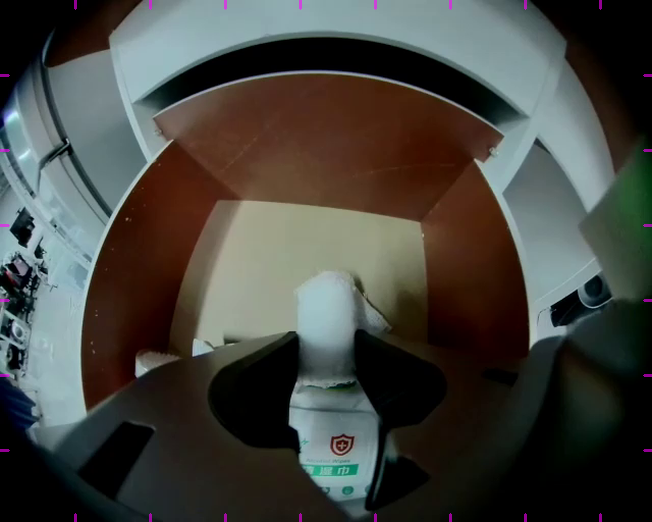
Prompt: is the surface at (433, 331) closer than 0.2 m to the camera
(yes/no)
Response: yes

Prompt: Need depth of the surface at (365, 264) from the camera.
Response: Around 0.149 m.

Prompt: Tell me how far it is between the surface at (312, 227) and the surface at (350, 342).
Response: They're about 0.117 m apart.

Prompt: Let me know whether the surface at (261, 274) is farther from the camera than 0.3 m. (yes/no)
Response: no

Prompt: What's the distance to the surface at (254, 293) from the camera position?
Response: 0.135 m from the camera.

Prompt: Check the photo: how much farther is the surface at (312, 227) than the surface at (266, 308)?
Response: Approximately 0.032 m.

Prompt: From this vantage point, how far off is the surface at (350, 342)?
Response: The surface at (350, 342) sits about 0.089 m away.

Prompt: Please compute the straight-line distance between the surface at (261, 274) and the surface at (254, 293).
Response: Best guess: 0.020 m.

